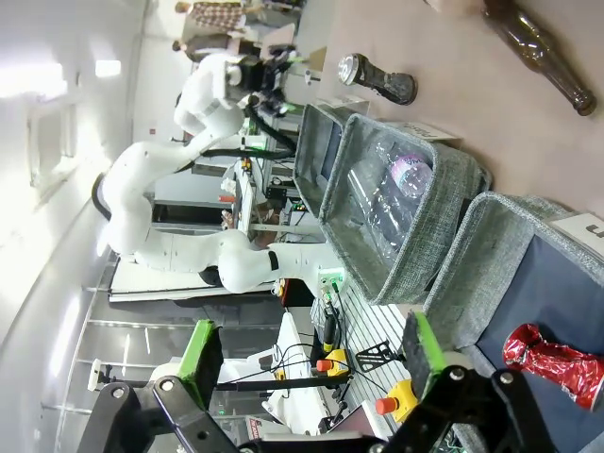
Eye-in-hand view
Is distance camera to point column 310, row 165 smaller than 42 centimetres? Yes or no?
No.
For this image, determine the depth of point column 415, row 61. Answer in cm. Roughly is fine.
53 centimetres.
If you measured straight from point column 310, row 165 to point column 235, row 15 with a ruler, what would you get (cm)? Roughly is fine.
491 centimetres.
How much distance separates the camera from point column 38, row 264 (cm)? Roughly is fine.
244 centimetres.
Looking at this photo, what's the depth of point column 235, row 15 (cm)? Roughly is fine.
451 centimetres.
More than 76 centimetres between the camera and point column 243, row 254? Yes or no?
Yes.
Could you estimate how far point column 363, row 367 is from the camera (cm)? Roughly is fine.
91 centimetres.
